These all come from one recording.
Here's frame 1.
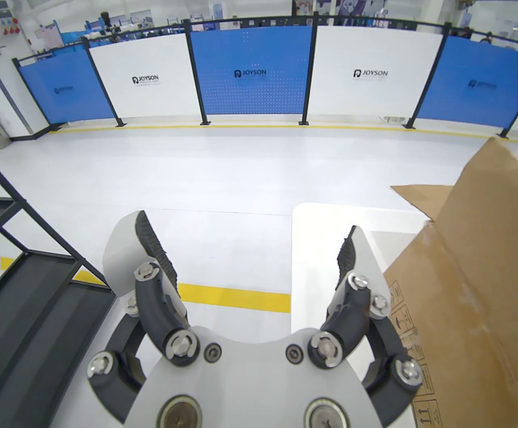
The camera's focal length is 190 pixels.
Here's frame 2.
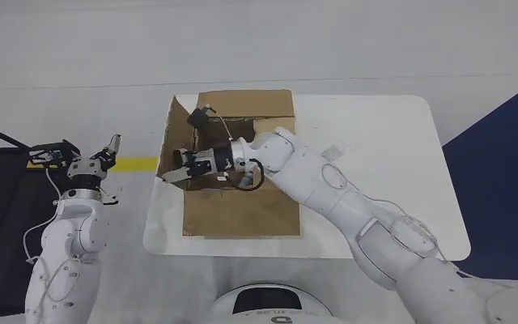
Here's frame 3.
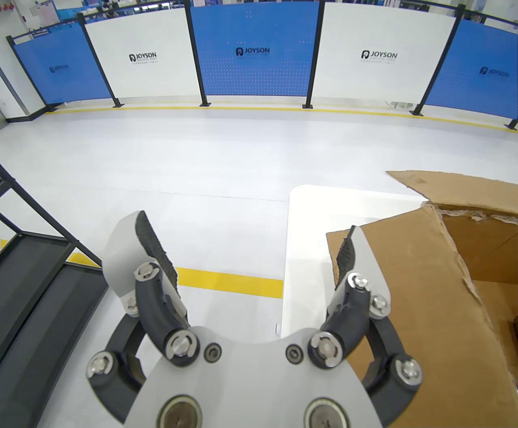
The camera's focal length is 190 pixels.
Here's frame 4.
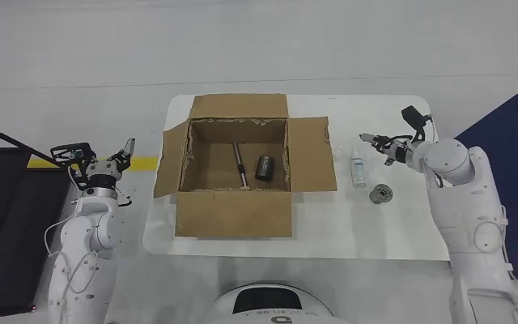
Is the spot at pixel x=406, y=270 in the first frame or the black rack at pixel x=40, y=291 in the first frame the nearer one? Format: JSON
{"value": "spot at pixel x=406, y=270 in the first frame"}
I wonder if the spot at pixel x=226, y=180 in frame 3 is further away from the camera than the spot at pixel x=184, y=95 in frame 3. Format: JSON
{"value": false}
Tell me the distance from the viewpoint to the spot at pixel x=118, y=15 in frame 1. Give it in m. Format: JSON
{"value_m": 2.88}
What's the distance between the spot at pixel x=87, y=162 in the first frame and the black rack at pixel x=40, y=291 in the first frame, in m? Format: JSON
{"value_m": 2.11}
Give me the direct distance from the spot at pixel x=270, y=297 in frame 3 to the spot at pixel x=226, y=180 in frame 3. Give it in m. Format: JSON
{"value_m": 1.00}
